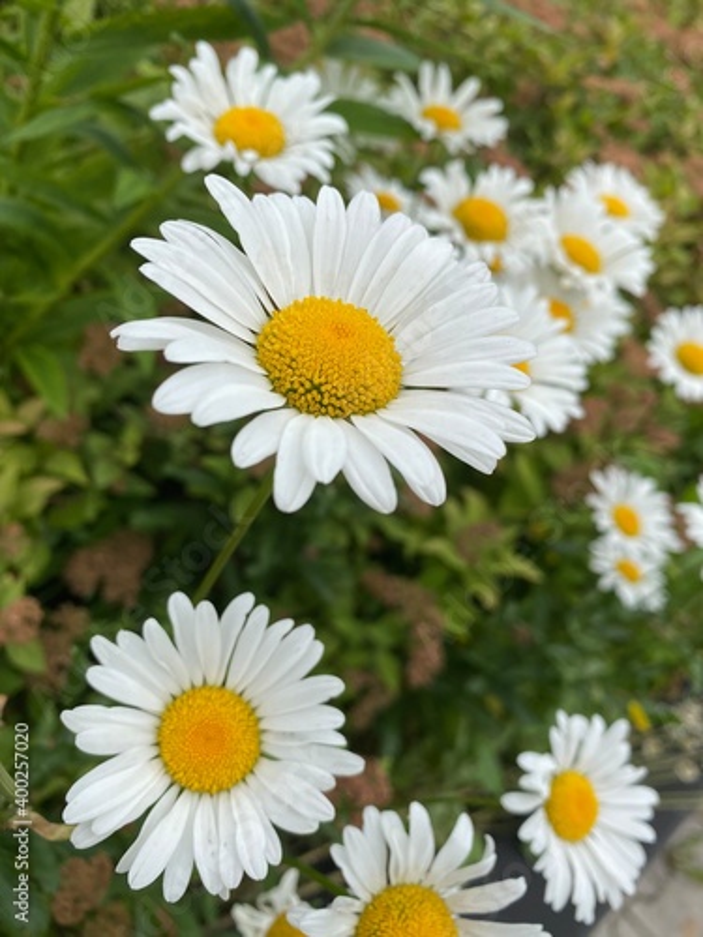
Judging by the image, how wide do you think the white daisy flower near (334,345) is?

7.5 cm

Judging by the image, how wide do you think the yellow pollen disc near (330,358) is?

2.6 cm

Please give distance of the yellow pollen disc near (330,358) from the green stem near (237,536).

3.5 cm

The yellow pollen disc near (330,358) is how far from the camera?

24.8 cm

